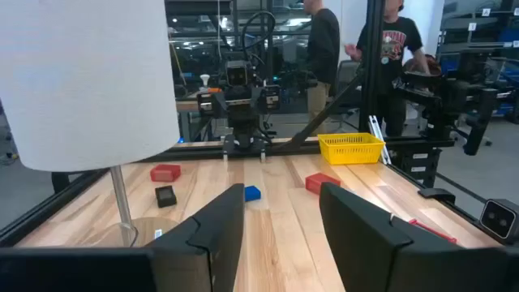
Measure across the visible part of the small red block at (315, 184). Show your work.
Physical size ≈ 5.9 cm
Opposite edges: (307, 188), (332, 177)
Size in the image = sqrt((332 - 307)^2 + (188 - 177)^2) = 27 px
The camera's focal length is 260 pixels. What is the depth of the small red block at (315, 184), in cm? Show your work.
Distance from the camera = focal length * physical size / size in the image = 260 * 5.9 / 27 = 56.8 cm
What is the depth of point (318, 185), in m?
0.54
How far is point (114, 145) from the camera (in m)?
0.24
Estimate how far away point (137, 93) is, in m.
0.25
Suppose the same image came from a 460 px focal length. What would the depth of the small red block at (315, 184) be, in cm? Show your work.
Distance from the camera = focal length * physical size / size in the image = 460 * 5.9 / 27 = 100.5 cm
